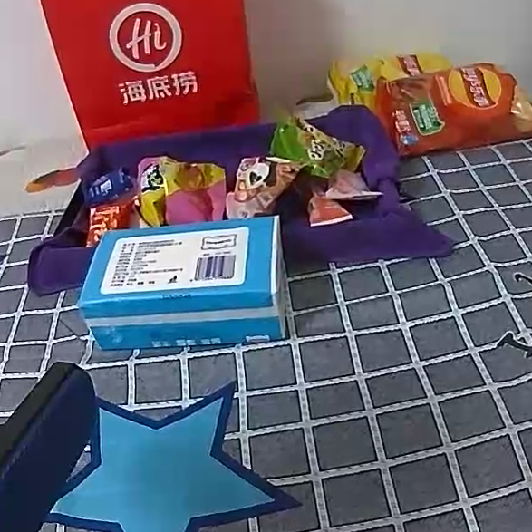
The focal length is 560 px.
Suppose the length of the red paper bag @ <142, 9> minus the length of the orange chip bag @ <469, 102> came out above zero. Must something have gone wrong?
no
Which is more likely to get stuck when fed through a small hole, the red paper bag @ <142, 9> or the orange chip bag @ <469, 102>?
the red paper bag
